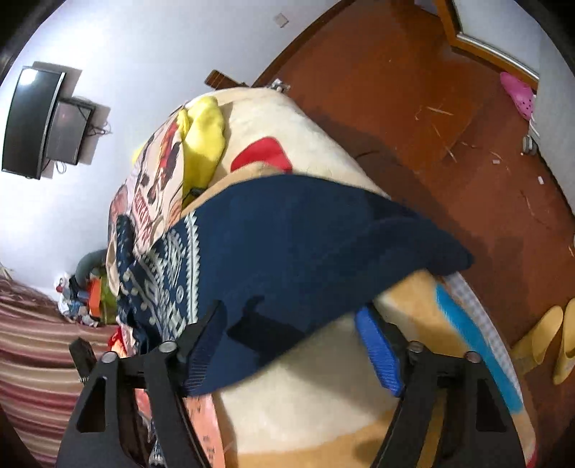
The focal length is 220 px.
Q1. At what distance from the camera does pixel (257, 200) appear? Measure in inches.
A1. 5.8

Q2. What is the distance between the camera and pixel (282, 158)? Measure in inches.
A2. 10.4

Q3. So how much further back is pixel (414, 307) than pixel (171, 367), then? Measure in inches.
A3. 1.3

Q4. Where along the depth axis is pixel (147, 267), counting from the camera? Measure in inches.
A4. 7.4

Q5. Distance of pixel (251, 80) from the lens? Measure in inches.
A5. 46.6

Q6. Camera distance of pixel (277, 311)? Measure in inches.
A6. 4.5

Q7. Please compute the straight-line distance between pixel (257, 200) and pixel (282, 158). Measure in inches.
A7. 5.5

